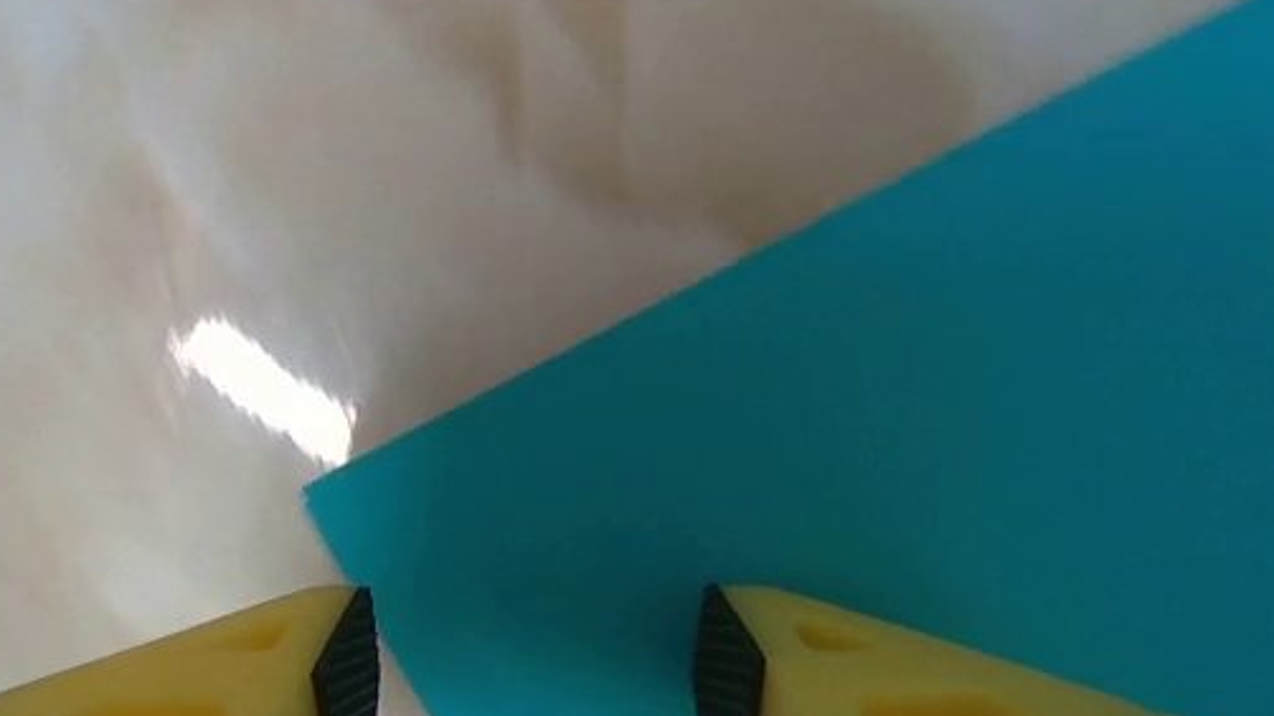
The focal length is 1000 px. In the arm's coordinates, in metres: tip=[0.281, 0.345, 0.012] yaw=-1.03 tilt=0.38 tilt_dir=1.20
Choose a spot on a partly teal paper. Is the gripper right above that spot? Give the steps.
Partly teal paper: at (1018, 410)
Spot straight below the gripper: (551, 614)
Gap right in the picture: about 0.040 m
Gap up in the picture: about 0.022 m
Picture right, in the arm's axes = (cos(yaw), sin(yaw)) = (cos(-1.03), sin(-1.03)) = (0.515, -0.857)
Picture up, in the arm's axes = (-sin(yaw), cos(yaw)) = (0.857, 0.515)
Move = gap right * picture right + gap up * picture up = 0.040 * (0.515, -0.857) + 0.022 * (0.857, 0.515) = (0.039, -0.023) m
Goal = tip + move = (0.281, 0.345) + (0.039, -0.023) = (0.320, 0.322) m
Length of the move = sqrt(0.039^2 + (-0.023)^2) = 0.045 m
Lined up (within 0.02 m)? 0.045 >= 0.02, so no
